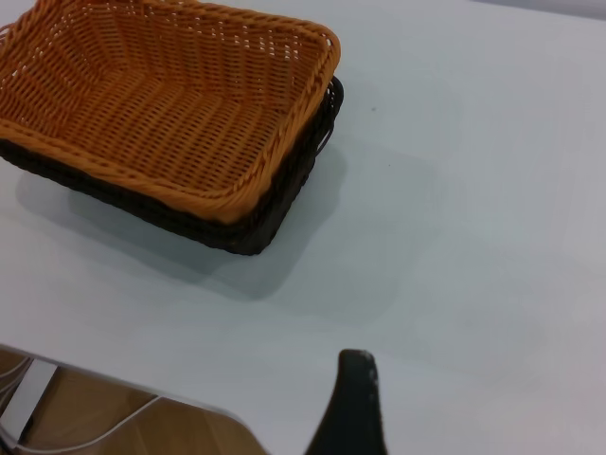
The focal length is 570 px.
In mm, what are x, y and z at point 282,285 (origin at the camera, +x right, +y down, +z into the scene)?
(-14, 49, 524)

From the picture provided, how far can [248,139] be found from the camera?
1.872ft

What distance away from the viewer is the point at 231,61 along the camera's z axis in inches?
22.13

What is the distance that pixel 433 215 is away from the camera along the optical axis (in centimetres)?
54.9

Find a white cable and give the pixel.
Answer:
[119,427]

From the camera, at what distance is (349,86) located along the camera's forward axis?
643 mm

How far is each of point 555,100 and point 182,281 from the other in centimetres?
42.6

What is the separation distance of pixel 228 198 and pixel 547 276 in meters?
0.292

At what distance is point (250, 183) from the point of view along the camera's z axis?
0.419 m

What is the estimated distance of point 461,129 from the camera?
0.600 m

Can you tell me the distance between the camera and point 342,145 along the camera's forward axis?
60.2cm

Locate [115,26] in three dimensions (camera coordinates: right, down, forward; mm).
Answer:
(-185, -210, 592)

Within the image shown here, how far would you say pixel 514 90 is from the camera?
0.622m

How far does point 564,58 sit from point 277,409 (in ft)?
1.600

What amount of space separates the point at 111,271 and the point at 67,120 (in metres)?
0.169
